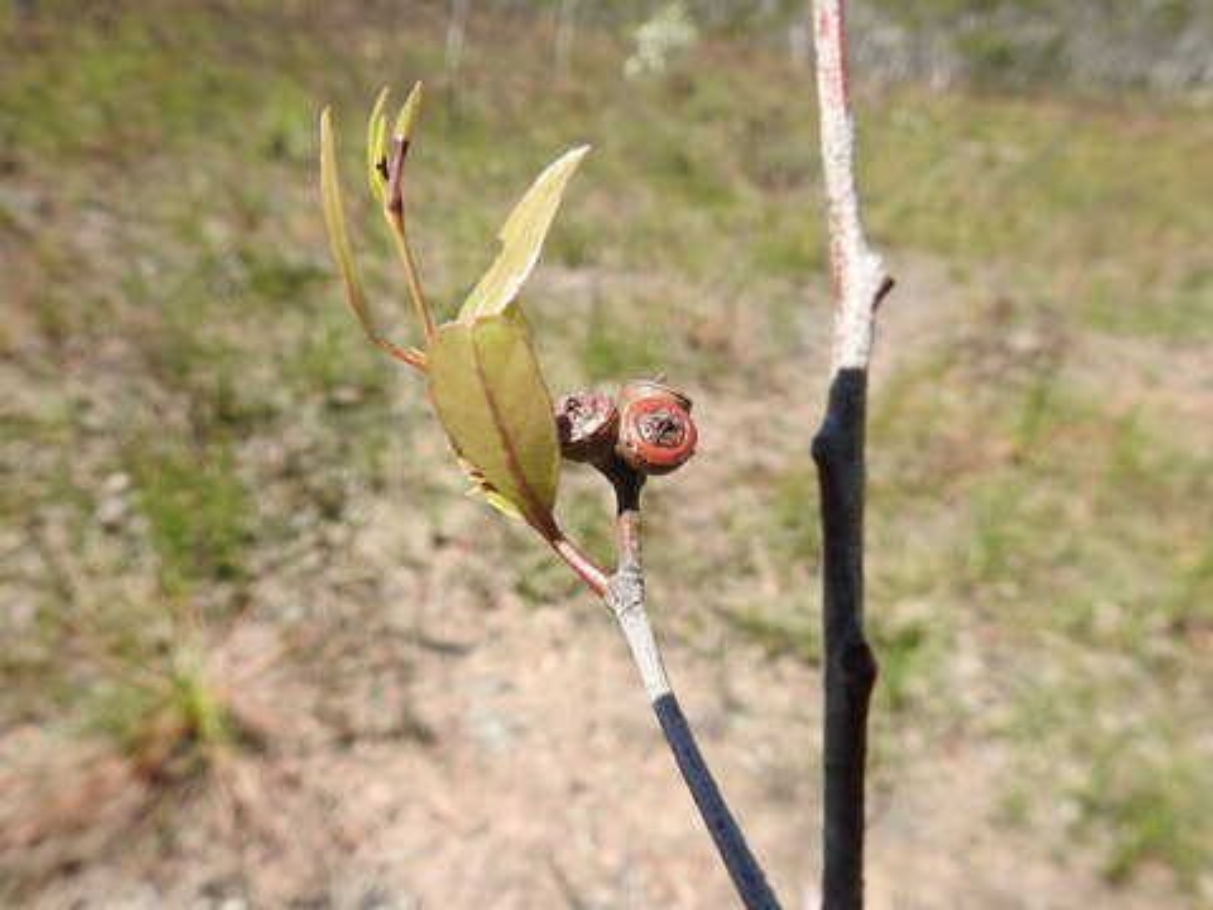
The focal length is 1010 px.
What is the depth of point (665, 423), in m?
0.140
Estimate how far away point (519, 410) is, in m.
0.125
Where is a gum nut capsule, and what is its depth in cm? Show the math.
Location: (655, 433)
Edge pixels: (635, 468), (675, 393)
Size in the image = sqrt((675 - 635)^2 + (468 - 393)^2) = 85 px
True size: about 1.2 cm
Depth = focal length * true size / size in the image = 1010 * 1.2 / 85 = 14.3 cm
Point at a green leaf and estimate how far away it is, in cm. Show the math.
Location: (344, 248)
Edge pixels: (324, 109), (405, 362)
Size in the image = sqrt((405 - 324)^2 + (362 - 109)^2) = 266 px
True size: about 3.3 cm
Depth = focal length * true size / size in the image = 1010 * 3.3 / 266 = 12.5 cm
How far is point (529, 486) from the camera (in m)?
0.130
